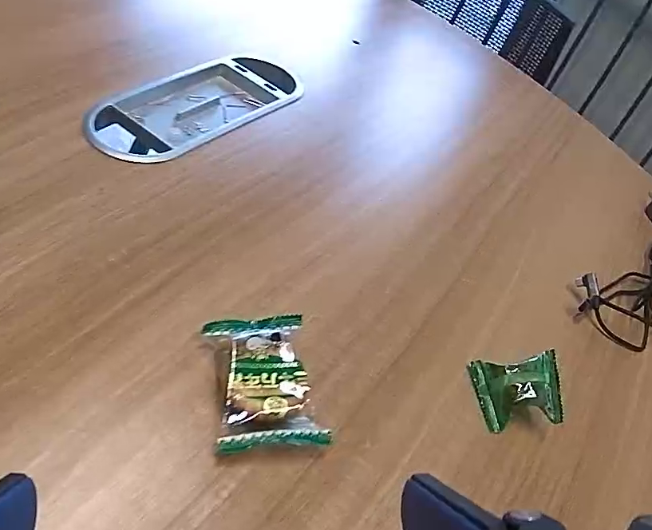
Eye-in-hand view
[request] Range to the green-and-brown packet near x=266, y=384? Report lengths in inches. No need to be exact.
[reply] 12 in
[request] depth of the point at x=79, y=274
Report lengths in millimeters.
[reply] 342 mm
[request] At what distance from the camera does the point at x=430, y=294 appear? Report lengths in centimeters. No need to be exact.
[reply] 45 cm
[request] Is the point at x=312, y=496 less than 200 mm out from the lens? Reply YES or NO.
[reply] NO
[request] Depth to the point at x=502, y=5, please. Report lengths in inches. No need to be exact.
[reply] 39 in
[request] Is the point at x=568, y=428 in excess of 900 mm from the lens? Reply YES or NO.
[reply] NO
